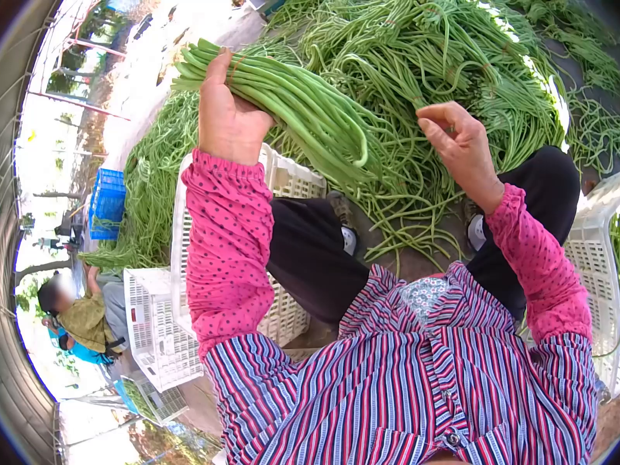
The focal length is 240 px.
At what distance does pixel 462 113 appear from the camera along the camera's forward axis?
19.5cm

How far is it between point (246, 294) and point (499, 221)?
12.34 inches

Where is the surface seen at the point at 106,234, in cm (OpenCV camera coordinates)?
(-202.2, 2.0, 172.1)

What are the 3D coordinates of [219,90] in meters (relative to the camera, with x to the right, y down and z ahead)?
(-0.084, -0.129, 0.178)

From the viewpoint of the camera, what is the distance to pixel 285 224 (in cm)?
39.5

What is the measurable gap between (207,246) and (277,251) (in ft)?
0.59

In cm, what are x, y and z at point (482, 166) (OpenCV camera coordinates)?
(17.8, -6.9, 19.2)

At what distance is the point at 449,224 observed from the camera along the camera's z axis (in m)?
0.65

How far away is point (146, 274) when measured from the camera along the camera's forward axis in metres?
1.04

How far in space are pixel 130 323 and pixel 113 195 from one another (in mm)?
1201

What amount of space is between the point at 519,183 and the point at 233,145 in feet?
1.35

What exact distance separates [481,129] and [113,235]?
265.4cm

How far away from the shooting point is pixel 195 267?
0.24 meters

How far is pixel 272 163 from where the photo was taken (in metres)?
0.53

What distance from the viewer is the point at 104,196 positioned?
149.0cm

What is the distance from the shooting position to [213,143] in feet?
0.60

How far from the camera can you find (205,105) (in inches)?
6.85

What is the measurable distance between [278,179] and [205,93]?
388 millimetres
